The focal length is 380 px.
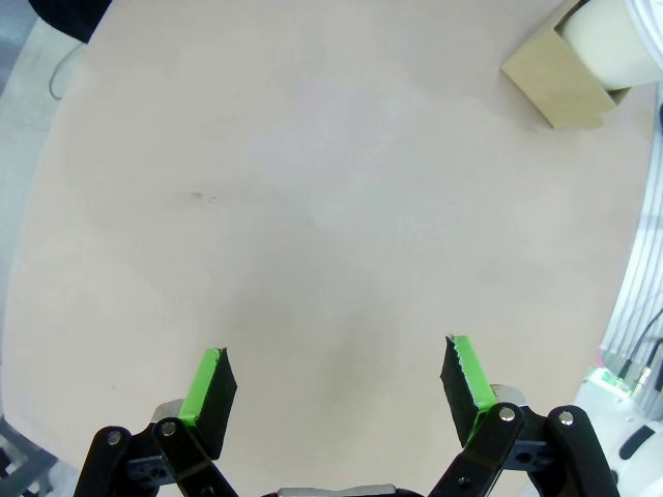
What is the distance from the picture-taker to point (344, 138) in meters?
0.300

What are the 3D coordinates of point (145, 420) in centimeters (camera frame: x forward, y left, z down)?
(30.4, 17.7, 15.9)

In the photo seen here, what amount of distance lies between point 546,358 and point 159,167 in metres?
0.409

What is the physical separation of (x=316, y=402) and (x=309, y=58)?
29.9 cm

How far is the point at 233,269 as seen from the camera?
11.84 inches

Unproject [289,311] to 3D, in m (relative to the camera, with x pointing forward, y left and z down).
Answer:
(0.307, 0.034, 0.047)

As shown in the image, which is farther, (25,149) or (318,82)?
(25,149)

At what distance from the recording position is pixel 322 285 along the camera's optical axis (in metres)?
0.307

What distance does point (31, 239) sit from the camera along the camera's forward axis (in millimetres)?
282

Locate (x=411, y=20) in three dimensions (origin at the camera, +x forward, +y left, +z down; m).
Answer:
(0.296, -0.075, -0.217)

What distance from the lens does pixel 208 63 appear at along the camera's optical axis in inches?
11.24

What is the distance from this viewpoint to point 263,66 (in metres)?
0.290

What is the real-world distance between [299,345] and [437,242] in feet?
0.478

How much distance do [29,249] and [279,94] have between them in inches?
11.09

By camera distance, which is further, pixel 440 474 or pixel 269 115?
pixel 440 474

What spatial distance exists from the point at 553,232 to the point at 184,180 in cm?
34.1

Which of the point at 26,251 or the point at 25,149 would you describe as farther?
the point at 25,149

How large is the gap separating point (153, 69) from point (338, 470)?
0.410m

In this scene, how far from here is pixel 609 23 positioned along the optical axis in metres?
0.178

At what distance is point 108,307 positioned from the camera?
11.56 inches

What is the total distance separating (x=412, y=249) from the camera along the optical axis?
1.021 ft
